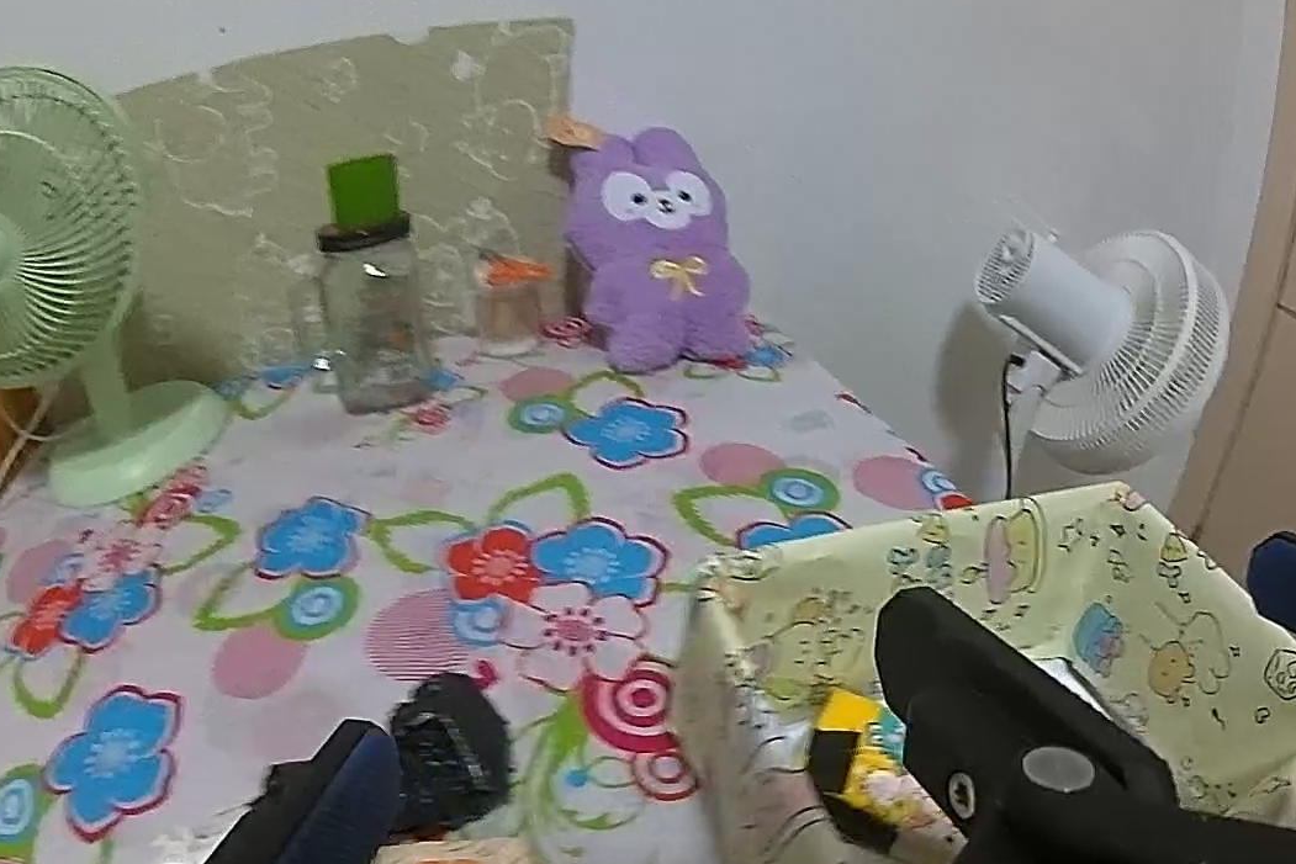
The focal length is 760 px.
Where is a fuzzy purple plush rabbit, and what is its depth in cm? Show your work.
Position in the image: (644, 221)
Edge pixels: (587, 265), (727, 234)
Size in the image = sqrt((727 - 587)**2 + (265 - 234)**2) = 143 px
Physical size ~ 11.6 cm
Depth = focal length * physical size / size in the image = 760 * 11.6 / 143 = 61.7 cm
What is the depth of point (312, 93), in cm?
49.8
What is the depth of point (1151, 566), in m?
0.271
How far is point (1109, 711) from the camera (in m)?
0.299
